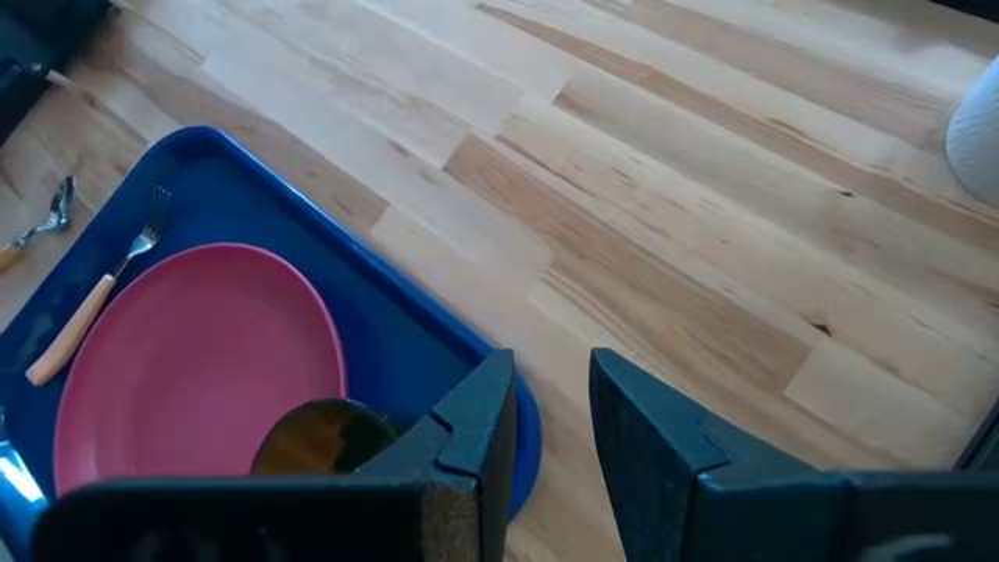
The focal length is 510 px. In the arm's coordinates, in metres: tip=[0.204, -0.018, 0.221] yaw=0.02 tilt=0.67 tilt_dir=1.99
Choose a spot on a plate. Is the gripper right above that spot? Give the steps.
Plate: at (209, 350)
Going straight down, the gripper lands at: (632, 395)
Error right in the picture ≈ -0.337 m
Error up in the picture ≈ 0.039 m
Picture right, in the arm's axes = (cos(yaw), sin(yaw)) = (cos(0.02), sin(0.02)) = (1.000, 0.020)
Picture up, in the arm's axes = (-sin(yaw), cos(yaw)) = (-0.020, 1.000)
Move = error right · picture right + error up · picture up = -0.337 · (1.000, 0.020) + 0.039 · (-0.020, 1.000) = (-0.338, 0.032) m
Goal = tip + move = (0.204, -0.018) + (-0.338, 0.032) = (-0.134, 0.014) m
Length of the move = √((-0.338)² + 0.032²) = 0.340 m
Lined up (within 0.02 m)? 0.340 ≥ 0.02, so no
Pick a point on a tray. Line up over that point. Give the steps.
Tray: at (234, 203)
Going straight down, the gripper lands at: (632, 395)
Error right in the picture ≈ -0.337 m
Error up in the picture ≈ 0.171 m
Picture right, in the arm's axes = (cos(yaw), sin(yaw)) = (cos(0.02), sin(0.02)) = (1.000, 0.020)
Picture up, in the arm's axes = (-sin(yaw), cos(yaw)) = (-0.020, 1.000)
Move = error right · picture right + error up · picture up = -0.337 · (1.000, 0.020) + 0.171 · (-0.020, 1.000) = (-0.340, 0.164) m
Goal = tip + move = (0.204, -0.018) + (-0.340, 0.164) = (-0.136, 0.146) m
Length of the move = √((-0.340)² + 0.164²) = 0.377 m
Already lined up (within 0.02 m)? 0.377 ≥ 0.02, so no
